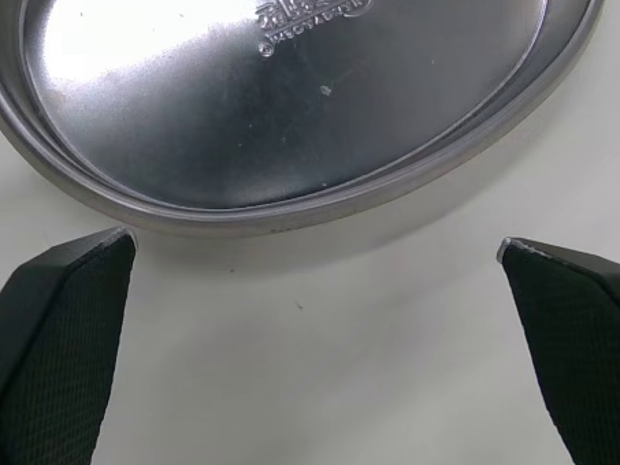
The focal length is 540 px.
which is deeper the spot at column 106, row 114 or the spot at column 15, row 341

The spot at column 106, row 114.

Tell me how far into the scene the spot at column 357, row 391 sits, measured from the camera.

147 mm.

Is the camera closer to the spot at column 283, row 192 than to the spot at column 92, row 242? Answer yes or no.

No.

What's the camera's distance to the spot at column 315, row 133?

157 mm.

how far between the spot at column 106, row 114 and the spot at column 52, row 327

96 mm.

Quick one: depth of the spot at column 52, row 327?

64 mm.

